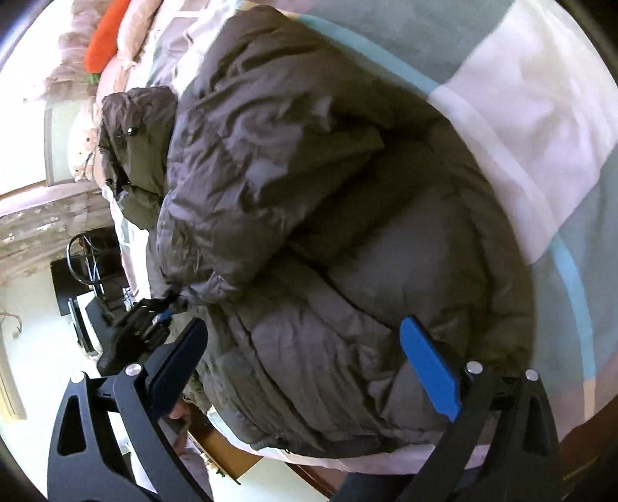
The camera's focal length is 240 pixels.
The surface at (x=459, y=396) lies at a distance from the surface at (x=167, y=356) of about 107 millimetres.
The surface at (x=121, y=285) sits 1422 millimetres from the camera.
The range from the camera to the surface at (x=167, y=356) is 76 millimetres.
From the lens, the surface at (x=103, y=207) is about 1227 millimetres away.
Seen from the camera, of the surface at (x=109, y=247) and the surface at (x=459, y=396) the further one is the surface at (x=109, y=247).
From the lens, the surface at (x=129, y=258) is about 841 millimetres away.
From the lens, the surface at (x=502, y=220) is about 140 millimetres away.
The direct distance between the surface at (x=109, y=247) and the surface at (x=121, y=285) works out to 317 millimetres.
